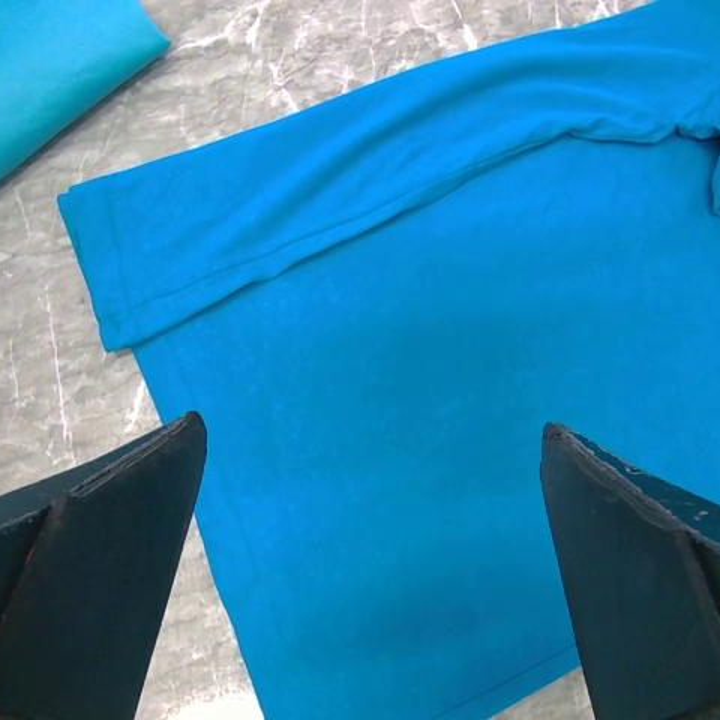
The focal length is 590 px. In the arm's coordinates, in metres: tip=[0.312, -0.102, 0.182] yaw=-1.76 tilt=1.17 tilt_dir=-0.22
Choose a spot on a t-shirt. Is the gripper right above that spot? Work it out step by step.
T-shirt: at (600, 228)
Spot straight below the gripper: (361, 488)
Gap right in the picture: about 0.139 m
Gap up in the picture: about 0.156 m
Picture right, in the arm's axes = (cos(yaw), sin(yaw)) = (cos(-1.76), sin(-1.76)) = (-0.188, -0.982)
Picture up, in the arm's axes = (-sin(yaw), cos(yaw)) = (0.982, -0.188)
Move = gap right * picture right + gap up * picture up = 0.139 * (-0.188, -0.982) + 0.156 * (0.982, -0.188) = (0.127, -0.166) m
New position = tip + move = (0.312, -0.102) + (0.127, -0.166) = (0.439, -0.268) m
Distance to move = sqrt(0.127^2 + (-0.166)^2) = 0.209 m
Lined up (within 0.02 m)? 0.209 >= 0.02, so no
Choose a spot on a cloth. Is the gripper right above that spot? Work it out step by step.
Cloth: at (8, 71)
Spot straight below the gripper: (361, 488)
Gap right in the picture: about -0.206 m
Gap up in the picture: about 0.223 m
Picture right, in the arm's axes = (cos(yaw), sin(yaw)) = (cos(-1.76), sin(-1.76)) = (-0.188, -0.982)
Picture up, in the arm's axes = (-sin(yaw), cos(yaw)) = (0.982, -0.188)
Move = gap right * picture right + gap up * picture up = -0.206 * (-0.188, -0.982) + 0.223 * (0.982, -0.188) = (0.258, 0.160) m
New position = tip + move = (0.312, -0.102) + (0.258, 0.160) = (0.570, 0.058) m
Distance to move = sqrt(0.258^2 + 0.160^2) = 0.304 m
Lined up (within 0.02 m)? 0.304 >= 0.02, so no
